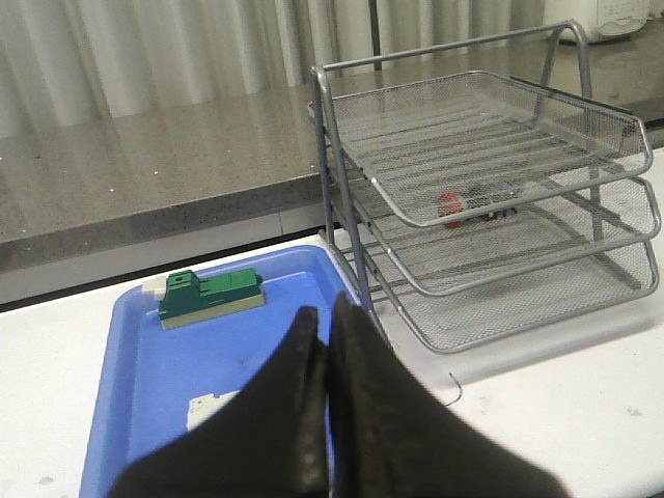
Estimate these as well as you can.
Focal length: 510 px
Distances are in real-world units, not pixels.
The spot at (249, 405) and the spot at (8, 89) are 134cm apart.
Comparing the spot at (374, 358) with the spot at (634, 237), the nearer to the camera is the spot at (374, 358).
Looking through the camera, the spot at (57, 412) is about 50cm away.
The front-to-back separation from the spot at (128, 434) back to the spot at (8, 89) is 70cm.
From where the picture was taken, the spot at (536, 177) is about 47cm away.
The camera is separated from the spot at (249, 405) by 8cm.
